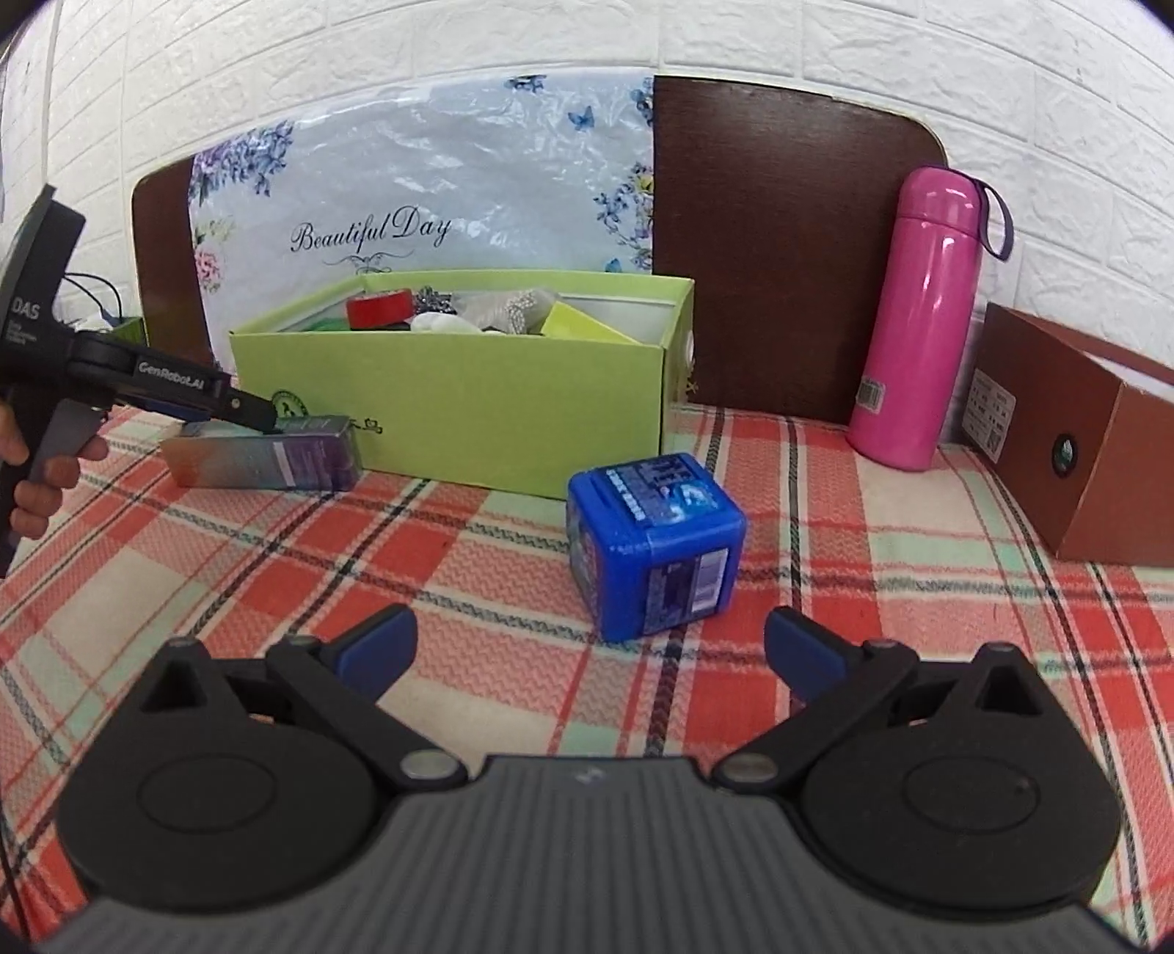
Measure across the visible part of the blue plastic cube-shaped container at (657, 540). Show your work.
Real size ≈ 7.0 cm
Edges: (635, 461), (681, 625)
Size in the image = √((681 - 635)² + (625 - 461)²) = 170 px
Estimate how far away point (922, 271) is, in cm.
27.0
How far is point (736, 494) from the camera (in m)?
0.294
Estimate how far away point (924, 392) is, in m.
0.290
